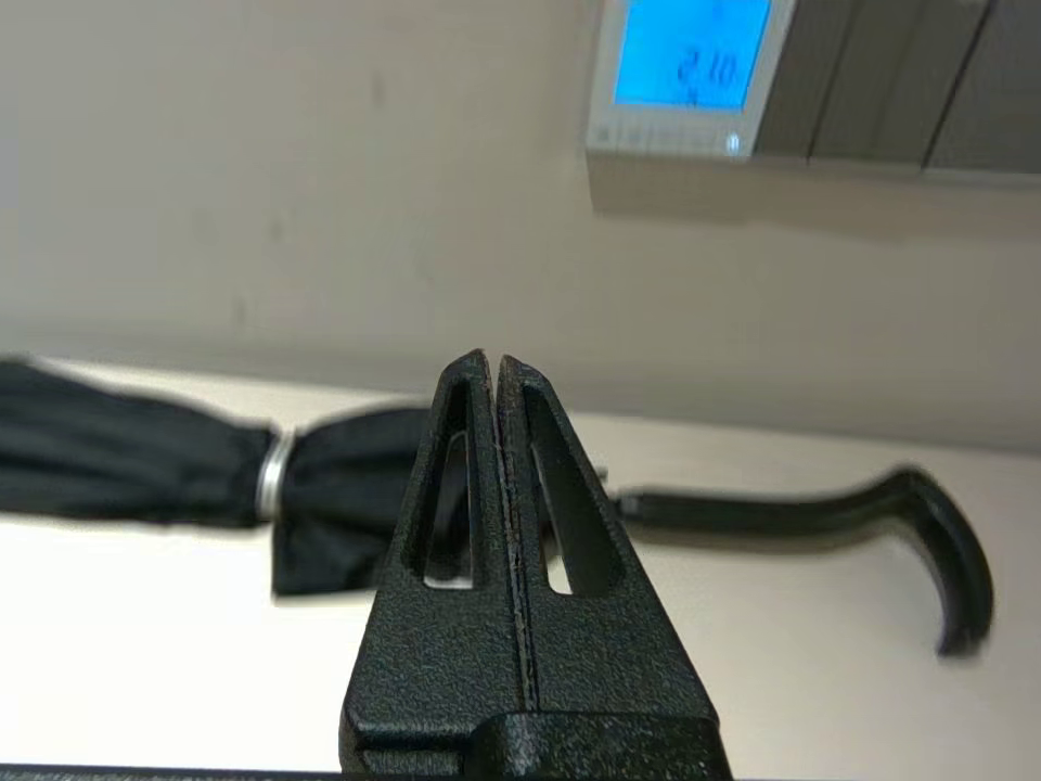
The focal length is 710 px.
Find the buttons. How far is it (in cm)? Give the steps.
Pixel: (663, 139)
Endpoints: (588, 133), (743, 141)
Size in pixels = sqrt((743 - 588)^2 + (141 - 133)^2) = 155 px
True size ≈ 7.9 cm
Distance from the camera = focal length * true size / size in pixels = 710 * 7.9 / 155 = 36.2 cm
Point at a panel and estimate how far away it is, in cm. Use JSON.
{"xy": [685, 73], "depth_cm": 34.4}
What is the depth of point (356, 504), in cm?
35.2
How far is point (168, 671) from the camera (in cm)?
31.9
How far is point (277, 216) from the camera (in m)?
0.443
